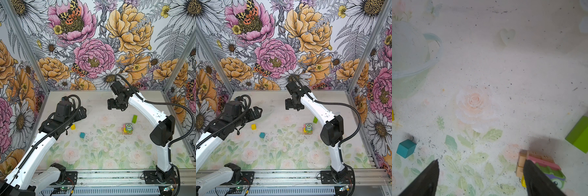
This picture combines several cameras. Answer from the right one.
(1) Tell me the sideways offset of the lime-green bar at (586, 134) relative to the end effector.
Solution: 20.3 cm to the right.
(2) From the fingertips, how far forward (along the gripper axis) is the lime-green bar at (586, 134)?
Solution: 10.0 cm.
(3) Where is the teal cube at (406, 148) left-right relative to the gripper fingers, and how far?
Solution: 19.7 cm to the left.
